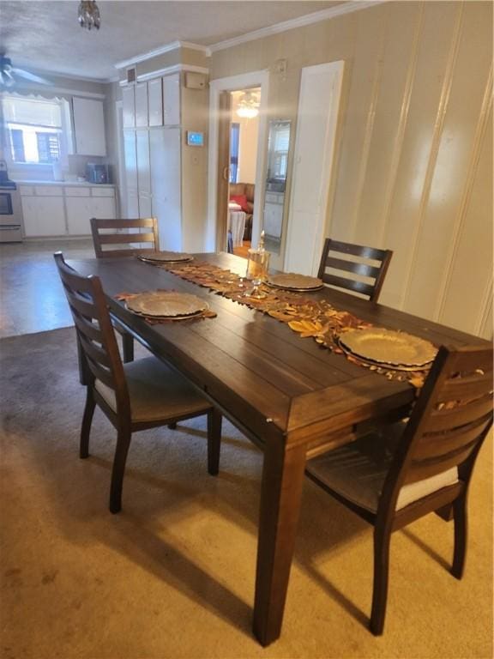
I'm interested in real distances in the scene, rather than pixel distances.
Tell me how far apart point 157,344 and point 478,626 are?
4.33 ft

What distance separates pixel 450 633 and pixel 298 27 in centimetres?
407

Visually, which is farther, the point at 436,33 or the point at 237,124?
the point at 237,124

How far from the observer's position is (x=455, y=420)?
996 millimetres

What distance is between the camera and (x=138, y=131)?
5.26 m

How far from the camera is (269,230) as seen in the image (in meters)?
4.03

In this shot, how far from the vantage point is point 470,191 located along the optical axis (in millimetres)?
2600

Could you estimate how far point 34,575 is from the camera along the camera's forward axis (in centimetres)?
129

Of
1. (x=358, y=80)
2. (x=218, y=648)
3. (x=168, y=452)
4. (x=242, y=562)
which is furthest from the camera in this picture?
(x=358, y=80)

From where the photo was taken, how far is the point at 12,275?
4434mm

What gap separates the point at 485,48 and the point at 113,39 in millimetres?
3612

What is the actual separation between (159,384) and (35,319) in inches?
88.1

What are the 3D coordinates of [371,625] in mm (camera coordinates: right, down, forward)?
(367, 869, 1173)

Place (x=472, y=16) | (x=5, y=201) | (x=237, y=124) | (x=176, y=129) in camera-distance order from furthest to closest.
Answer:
(x=237, y=124), (x=5, y=201), (x=176, y=129), (x=472, y=16)

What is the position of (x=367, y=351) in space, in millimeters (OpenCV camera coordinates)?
(369, 67, 1221)

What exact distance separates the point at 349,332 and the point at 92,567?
3.83ft

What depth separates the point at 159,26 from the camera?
368 cm

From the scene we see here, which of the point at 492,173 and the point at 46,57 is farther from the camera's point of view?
the point at 46,57

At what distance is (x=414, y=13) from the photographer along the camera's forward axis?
264 cm

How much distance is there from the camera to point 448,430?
103 centimetres

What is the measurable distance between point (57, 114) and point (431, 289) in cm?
659

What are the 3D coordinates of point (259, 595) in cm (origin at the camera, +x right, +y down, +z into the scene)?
(3, 73, 110)

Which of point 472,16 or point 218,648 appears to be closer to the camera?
point 218,648
